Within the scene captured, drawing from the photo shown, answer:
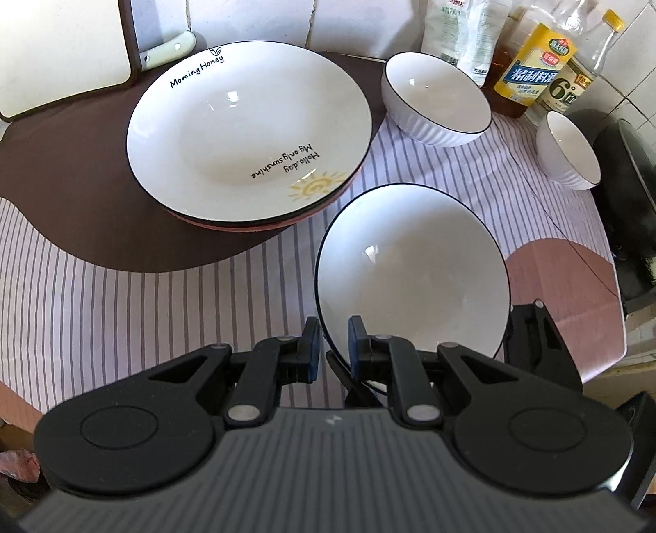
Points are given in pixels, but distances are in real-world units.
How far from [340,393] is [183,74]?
29.8cm

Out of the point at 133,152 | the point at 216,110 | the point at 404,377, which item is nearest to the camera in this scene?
the point at 404,377

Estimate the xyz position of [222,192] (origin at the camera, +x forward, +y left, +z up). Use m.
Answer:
(0.213, 0.079, 0.046)

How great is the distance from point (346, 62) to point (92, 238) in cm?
32.9

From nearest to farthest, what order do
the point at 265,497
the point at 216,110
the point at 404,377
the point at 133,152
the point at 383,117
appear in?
1. the point at 265,497
2. the point at 404,377
3. the point at 133,152
4. the point at 216,110
5. the point at 383,117

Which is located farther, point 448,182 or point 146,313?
point 448,182

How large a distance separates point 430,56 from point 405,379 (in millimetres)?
330

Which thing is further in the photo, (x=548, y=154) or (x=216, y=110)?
(x=548, y=154)

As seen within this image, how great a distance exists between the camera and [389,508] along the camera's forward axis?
0.036 meters

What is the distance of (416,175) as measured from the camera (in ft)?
0.915

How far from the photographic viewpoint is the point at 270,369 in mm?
80

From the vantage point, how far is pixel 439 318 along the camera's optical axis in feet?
0.616

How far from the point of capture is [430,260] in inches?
7.61

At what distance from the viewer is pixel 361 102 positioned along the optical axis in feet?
0.766

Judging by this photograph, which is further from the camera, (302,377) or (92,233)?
(92,233)

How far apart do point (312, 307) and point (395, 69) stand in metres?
0.241

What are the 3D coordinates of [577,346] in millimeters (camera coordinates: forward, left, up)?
(254, -280, -103)

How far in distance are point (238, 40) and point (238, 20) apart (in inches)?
1.15

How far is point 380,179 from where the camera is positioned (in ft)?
0.881

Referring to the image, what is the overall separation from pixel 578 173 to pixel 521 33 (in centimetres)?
19.5

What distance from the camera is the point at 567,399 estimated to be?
5.3cm

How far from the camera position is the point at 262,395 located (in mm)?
67

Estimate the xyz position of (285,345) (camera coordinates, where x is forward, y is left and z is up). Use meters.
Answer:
(0.099, 0.015, -0.030)
